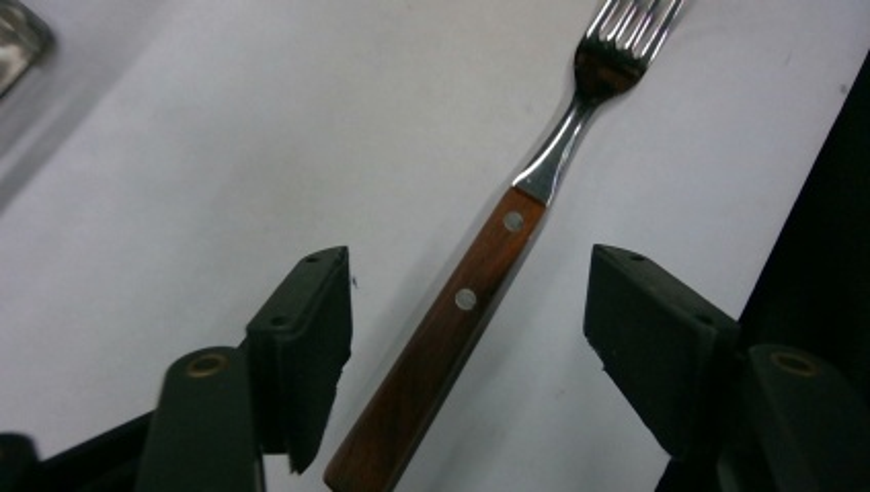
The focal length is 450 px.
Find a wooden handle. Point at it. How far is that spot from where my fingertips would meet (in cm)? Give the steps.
Where the fingertips would meet: at (472, 276), depth ~ 11.4 cm
Wooden handle: at (378, 445), depth ~ 12.0 cm
Ahead = object depth - fingertip depth = 12.0 - 11.4 = 0.6 cm
Right of the fingertips ~ -2.5 cm
Down from the fingertips ~ 4.6 cm
Distance = sqrt(ahead**2 + right**2 + down**2) = sqrt(0.6**2 + (-2.5)**2 + 4.6**2) = 5.3 cm
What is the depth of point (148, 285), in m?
0.14
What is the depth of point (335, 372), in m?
0.09
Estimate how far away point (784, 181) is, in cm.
14.3
